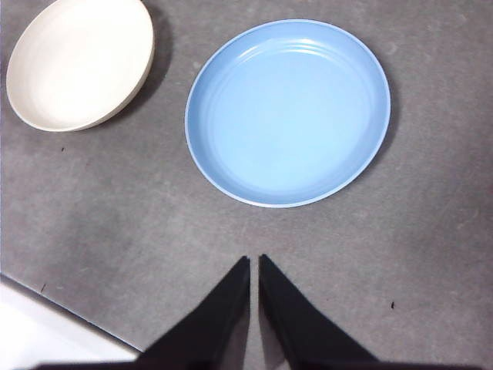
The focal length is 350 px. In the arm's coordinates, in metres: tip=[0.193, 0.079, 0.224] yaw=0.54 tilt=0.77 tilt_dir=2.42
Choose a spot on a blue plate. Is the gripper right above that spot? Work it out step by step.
Blue plate: at (288, 111)
Spot straight below the gripper: (315, 295)
Gap right in the picture ≈ -0.017 m
Gap up in the picture ≈ 0.182 m
Picture right, in the arm's axes = (cos(yaw), sin(yaw)) = (cos(0.54), sin(0.54)) = (0.858, 0.514)
Picture up, in the arm's axes = (-sin(yaw), cos(yaw)) = (-0.514, 0.858)
Move = gap right × picture right + gap up × picture up = -0.017 × (0.858, 0.514) + 0.182 × (-0.514, 0.858) = (-0.108, 0.147) m
Target = tip + move = (0.193, 0.079) + (-0.108, 0.147) = (0.085, 0.226) m
Distance to move = √((-0.108)² + 0.147²) = 0.182 m
Lined up (within 0.02 m)? 0.182 ≥ 0.02, so no
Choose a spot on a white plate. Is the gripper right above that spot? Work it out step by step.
White plate: at (80, 62)
Spot straight below the gripper: (315, 295)
Gap right in the picture ≈ -0.281 m
Gap up in the picture ≈ 0.283 m
Picture right, in the arm's axes = (cos(yaw), sin(yaw)) = (cos(0.54), sin(0.54)) = (0.858, 0.514)
Picture up, in the arm's axes = (-sin(yaw), cos(yaw)) = (-0.514, 0.858)
Move = gap right × picture right + gap up × picture up = -0.281 × (0.858, 0.514) + 0.283 × (-0.514, 0.858) = (-0.387, 0.098) m
Target = tip + move = (0.193, 0.079) + (-0.387, 0.098) = (-0.194, 0.177) m
Distance to move = √((-0.387)² + 0.098²) = 0.399 m
Lined up (within 0.02 m)? 0.399 ≥ 0.02, so no
